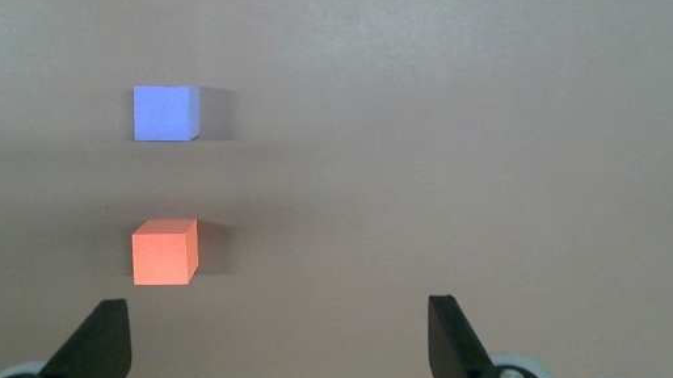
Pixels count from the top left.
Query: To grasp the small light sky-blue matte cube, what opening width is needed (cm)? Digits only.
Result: 7.0
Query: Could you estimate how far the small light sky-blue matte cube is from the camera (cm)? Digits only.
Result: 55.6
